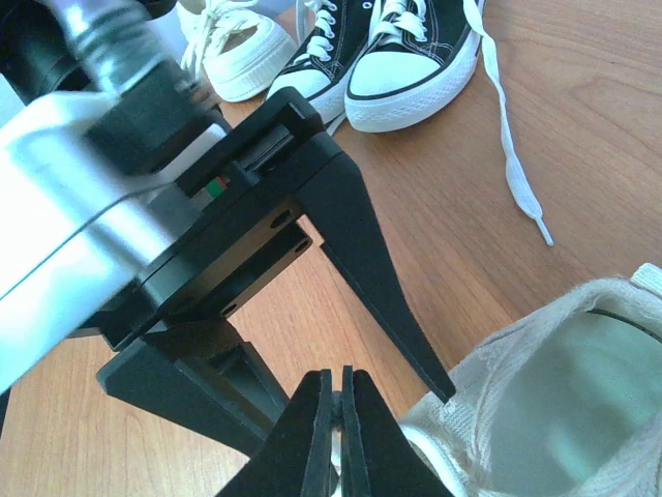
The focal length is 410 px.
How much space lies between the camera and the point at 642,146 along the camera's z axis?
22.4cm

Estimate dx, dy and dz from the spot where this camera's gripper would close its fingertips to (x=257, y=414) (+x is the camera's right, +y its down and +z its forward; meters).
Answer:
(-0.024, 0.018, 0.029)

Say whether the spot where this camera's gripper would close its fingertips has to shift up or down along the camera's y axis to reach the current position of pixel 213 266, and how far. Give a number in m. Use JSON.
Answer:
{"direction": "up", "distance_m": 0.028}

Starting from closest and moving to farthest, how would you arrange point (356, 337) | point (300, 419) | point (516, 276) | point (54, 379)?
point (300, 419), point (516, 276), point (356, 337), point (54, 379)

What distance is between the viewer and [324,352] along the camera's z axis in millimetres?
238

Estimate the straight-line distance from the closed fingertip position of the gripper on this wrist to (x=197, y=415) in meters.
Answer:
0.047

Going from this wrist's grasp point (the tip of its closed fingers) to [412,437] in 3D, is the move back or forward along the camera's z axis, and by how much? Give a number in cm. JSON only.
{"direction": "forward", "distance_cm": 3.1}

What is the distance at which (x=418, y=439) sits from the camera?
0.125 meters

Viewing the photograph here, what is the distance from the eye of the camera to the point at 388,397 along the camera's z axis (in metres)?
0.208

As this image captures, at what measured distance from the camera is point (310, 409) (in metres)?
0.073

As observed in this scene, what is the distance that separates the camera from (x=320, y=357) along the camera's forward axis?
238 millimetres

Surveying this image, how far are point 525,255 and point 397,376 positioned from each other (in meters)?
0.095

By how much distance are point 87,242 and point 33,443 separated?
0.341 meters

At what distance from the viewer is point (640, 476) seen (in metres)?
0.116

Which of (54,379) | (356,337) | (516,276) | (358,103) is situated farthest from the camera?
(54,379)

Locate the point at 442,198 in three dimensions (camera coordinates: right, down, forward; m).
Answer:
(0.072, -0.032, 0.264)

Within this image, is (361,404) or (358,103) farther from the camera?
(358,103)

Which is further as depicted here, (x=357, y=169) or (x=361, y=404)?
(x=357, y=169)

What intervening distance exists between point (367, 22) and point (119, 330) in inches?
14.04

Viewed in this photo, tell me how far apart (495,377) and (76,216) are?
0.398ft

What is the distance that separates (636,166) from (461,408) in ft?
0.597

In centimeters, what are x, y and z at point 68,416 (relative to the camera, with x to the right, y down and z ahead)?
(-19.5, 12.6, 29.8)

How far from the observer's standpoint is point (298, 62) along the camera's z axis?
14.40 inches

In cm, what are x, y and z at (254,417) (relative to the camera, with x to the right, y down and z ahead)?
(-2.3, 5.1, 12.2)

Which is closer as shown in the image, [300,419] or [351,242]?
[300,419]

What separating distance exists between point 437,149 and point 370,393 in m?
0.243

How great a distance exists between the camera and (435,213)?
0.259 meters
